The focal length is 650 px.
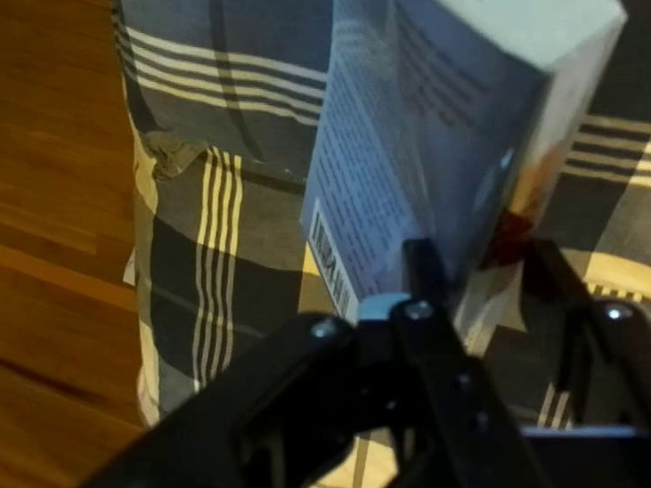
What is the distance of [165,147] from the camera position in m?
0.518

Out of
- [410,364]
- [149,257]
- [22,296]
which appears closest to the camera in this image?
[410,364]

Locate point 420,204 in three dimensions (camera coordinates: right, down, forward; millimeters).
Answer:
(25, -10, 167)

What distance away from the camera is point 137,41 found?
38.6cm

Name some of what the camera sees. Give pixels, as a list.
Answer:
- book [396,120]

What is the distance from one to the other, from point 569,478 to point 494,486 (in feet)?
0.061

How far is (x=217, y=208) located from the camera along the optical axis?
551mm

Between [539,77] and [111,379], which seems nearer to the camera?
[539,77]

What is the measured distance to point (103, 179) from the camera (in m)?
1.442

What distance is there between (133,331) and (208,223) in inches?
45.76

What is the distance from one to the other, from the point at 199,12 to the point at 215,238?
9.97 inches

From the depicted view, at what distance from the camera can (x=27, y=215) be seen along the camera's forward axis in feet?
5.160

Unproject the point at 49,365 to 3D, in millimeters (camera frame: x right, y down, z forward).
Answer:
(-738, 325, 1806)

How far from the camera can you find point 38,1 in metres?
1.287

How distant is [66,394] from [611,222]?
5.822 ft

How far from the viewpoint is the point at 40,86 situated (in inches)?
54.48

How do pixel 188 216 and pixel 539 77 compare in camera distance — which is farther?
pixel 188 216

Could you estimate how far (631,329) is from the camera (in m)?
0.120
